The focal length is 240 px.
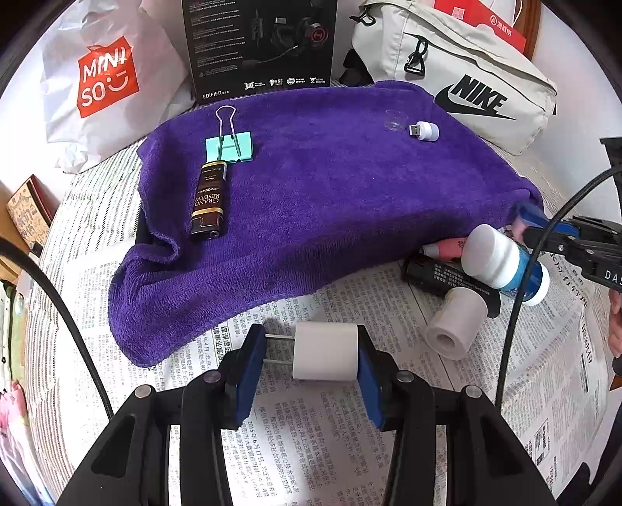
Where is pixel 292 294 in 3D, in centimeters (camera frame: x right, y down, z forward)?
(-0.8, 1.3, 12.8)

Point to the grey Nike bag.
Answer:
(459, 74)

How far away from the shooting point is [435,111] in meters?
0.224

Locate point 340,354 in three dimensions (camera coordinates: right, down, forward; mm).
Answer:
(14, 37, 100)

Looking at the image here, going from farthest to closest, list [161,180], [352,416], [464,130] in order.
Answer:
[464,130] > [161,180] > [352,416]

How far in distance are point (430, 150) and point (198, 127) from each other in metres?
0.247

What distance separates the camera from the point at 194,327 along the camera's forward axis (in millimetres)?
115

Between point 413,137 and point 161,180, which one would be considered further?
point 413,137

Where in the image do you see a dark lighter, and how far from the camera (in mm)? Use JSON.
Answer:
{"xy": [209, 204], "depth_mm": 150}

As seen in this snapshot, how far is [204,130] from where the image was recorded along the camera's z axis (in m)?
0.196

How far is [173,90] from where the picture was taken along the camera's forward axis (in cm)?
21.9

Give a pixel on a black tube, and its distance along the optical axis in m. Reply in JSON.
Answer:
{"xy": [439, 273], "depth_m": 0.132}

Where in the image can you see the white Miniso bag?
(105, 78)

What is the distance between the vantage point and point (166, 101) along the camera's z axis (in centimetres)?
22.1

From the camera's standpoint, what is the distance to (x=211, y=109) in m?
0.192

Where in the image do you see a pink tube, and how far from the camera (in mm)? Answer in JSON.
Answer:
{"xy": [443, 249], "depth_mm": 143}

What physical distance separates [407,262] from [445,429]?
0.340 feet

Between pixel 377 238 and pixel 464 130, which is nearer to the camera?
pixel 377 238

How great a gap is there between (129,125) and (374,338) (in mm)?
355

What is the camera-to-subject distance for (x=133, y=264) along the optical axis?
3.91 inches

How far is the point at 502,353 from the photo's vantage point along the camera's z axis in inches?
4.52

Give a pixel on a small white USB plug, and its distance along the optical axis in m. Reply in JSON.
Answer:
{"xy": [426, 130], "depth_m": 0.207}

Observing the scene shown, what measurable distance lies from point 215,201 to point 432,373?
17.6 centimetres
